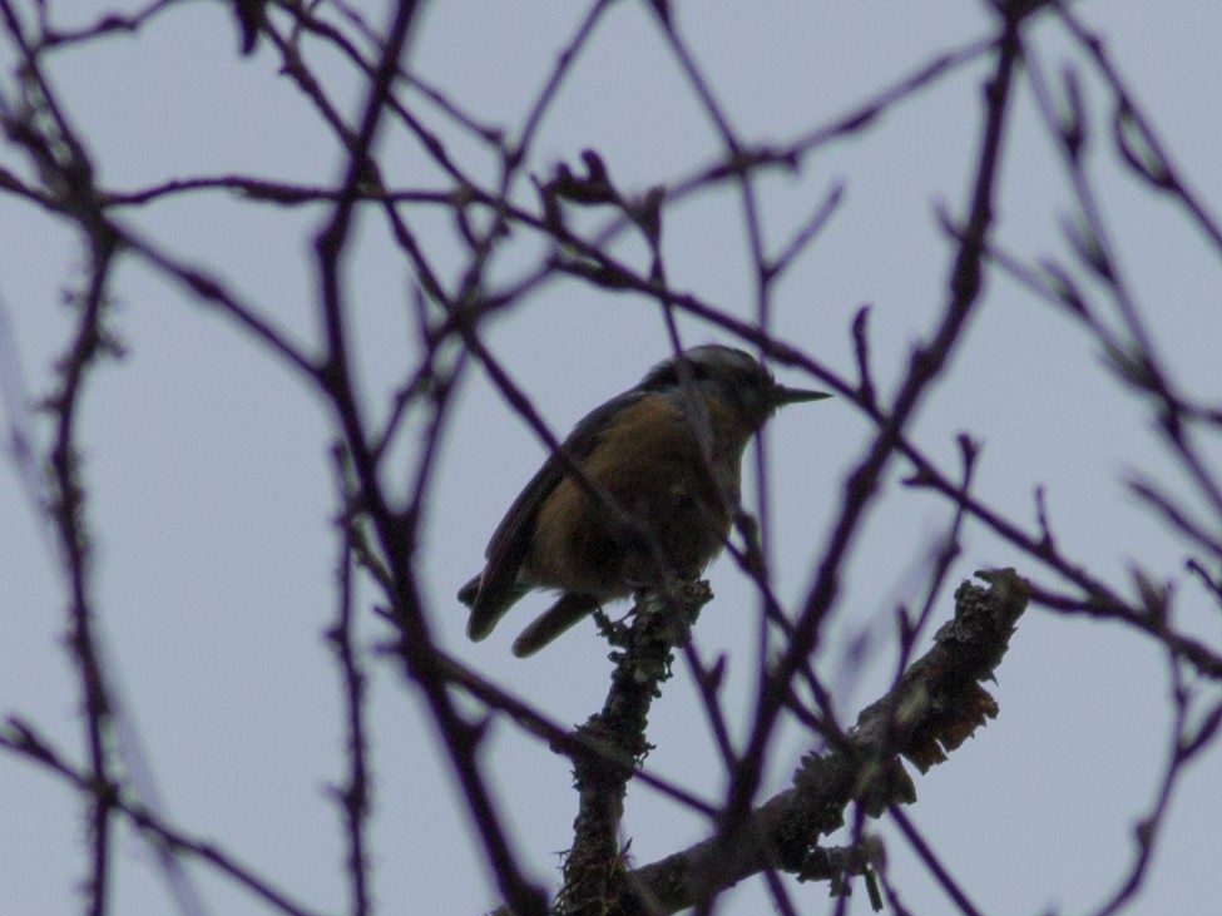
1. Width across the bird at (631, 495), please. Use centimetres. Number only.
4.7
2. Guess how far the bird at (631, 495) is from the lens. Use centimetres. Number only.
70.3
